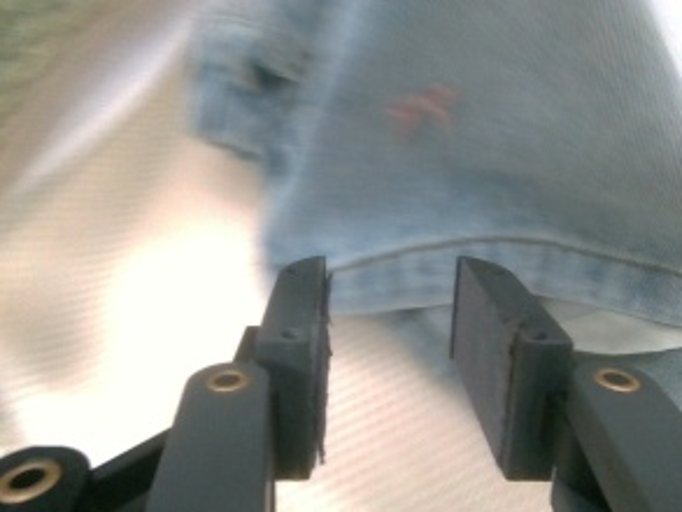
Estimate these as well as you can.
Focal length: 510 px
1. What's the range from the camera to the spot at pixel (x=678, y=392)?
132 mm
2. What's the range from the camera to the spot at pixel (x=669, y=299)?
136 mm
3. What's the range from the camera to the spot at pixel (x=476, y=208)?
161 mm
